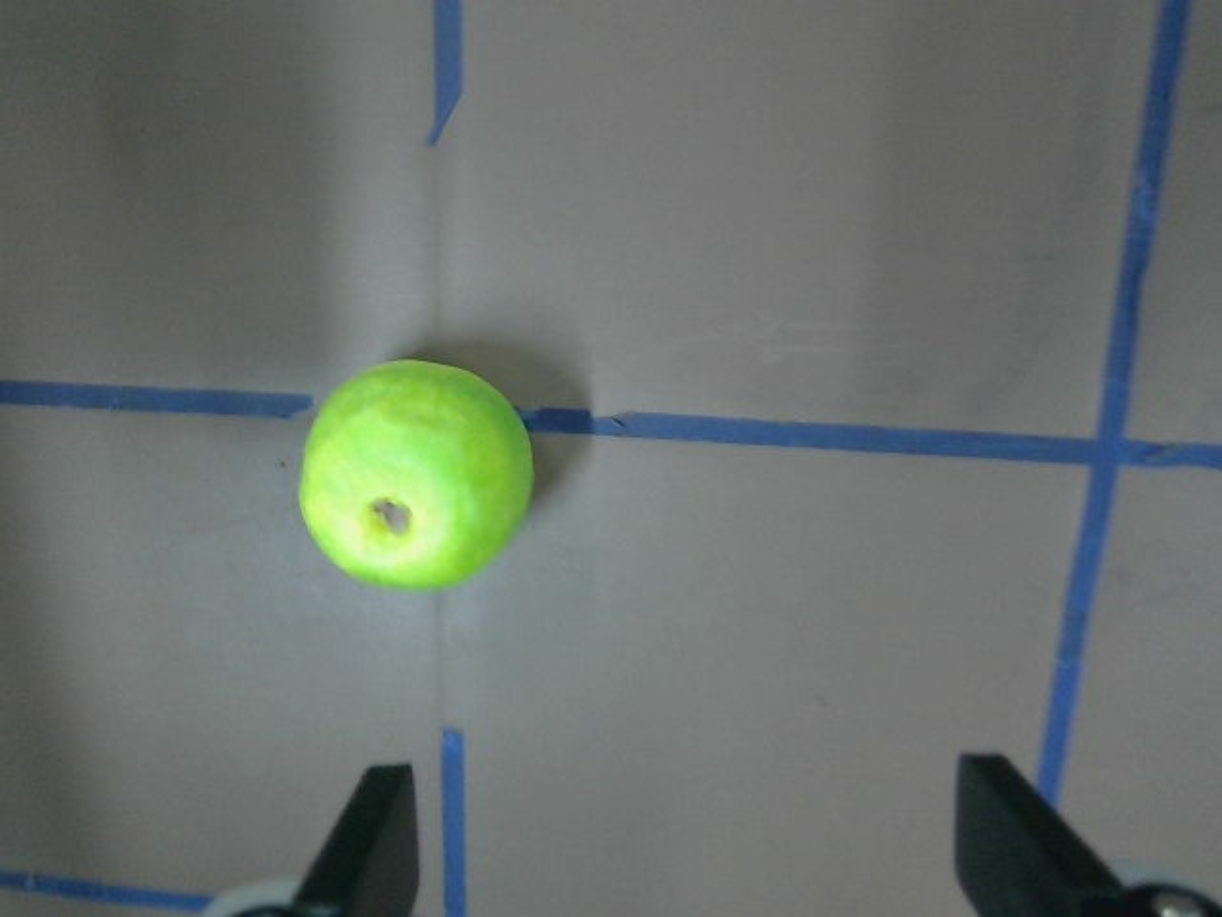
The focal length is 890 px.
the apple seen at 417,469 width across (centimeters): 7.6
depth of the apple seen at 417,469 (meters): 0.285
